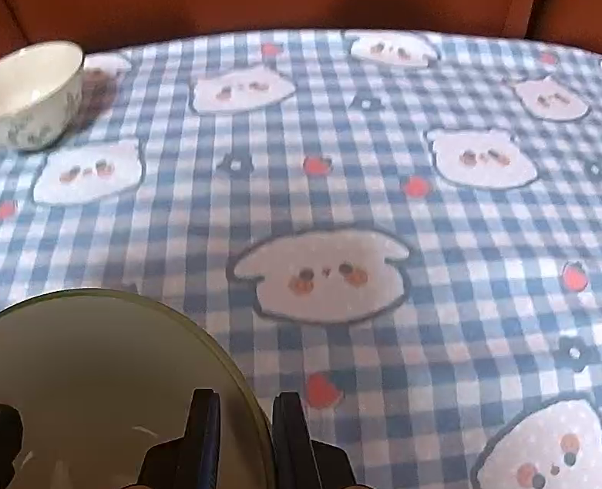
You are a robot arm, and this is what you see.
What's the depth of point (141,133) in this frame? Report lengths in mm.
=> Approximately 399mm.
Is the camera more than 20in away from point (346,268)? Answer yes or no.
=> no
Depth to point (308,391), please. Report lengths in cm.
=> Roughly 26cm from the viewpoint.
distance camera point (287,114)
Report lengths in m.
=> Around 0.41m.
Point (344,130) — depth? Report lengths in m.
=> 0.40m, roughly.
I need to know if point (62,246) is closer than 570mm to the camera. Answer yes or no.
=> yes
